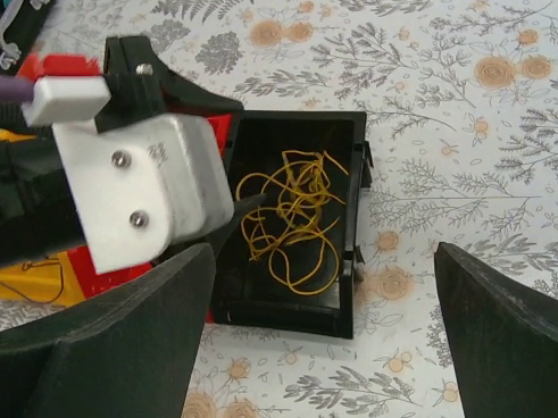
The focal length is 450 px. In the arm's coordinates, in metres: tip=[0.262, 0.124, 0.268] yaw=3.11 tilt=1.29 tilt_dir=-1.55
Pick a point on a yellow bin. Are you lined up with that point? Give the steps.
Yellow bin: at (9, 285)
Spot straight below the gripper: (383, 338)
Offset right in the picture ≈ -0.342 m
Offset up in the picture ≈ 0.047 m
Picture right, in the arm's axes = (cos(yaw), sin(yaw)) = (cos(3.11), sin(3.11)) = (-1.000, 0.032)
Picture up, in the arm's axes = (-sin(yaw), cos(yaw)) = (-0.032, -1.000)
Move = offset right * picture right + offset up * picture up = -0.342 * (-1.000, 0.032) + 0.047 * (-0.032, -1.000) = (0.340, -0.058) m
Target = tip + move = (0.262, 0.124) + (0.340, -0.058) = (0.602, 0.066) m
Distance to move = sqrt(0.340^2 + (-0.058)^2) = 0.345 m
Lined up (within 0.02 m)? 0.345 >= 0.02, so no
